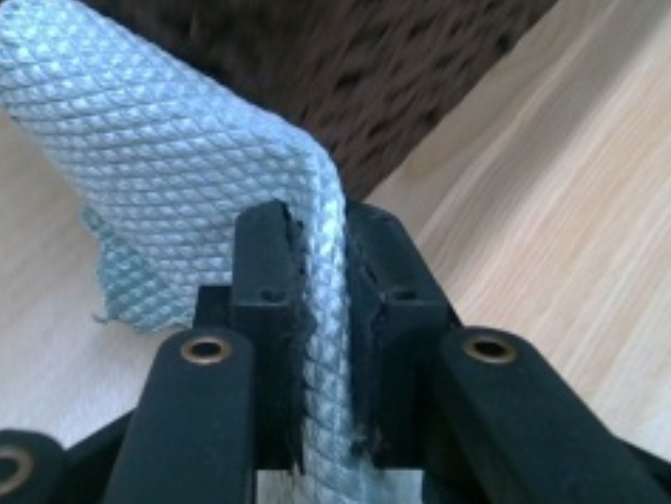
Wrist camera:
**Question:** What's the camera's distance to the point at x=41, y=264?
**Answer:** 165 mm

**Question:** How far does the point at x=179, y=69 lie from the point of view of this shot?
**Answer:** 99 mm

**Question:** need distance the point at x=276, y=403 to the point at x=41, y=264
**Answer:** 115 mm

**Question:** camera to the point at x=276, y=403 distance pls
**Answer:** 79 mm

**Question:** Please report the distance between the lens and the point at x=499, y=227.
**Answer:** 197 mm

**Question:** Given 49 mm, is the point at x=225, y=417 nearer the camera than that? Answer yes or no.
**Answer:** no

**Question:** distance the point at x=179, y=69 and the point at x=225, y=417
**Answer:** 62 mm

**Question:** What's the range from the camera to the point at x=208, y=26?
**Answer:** 108 mm

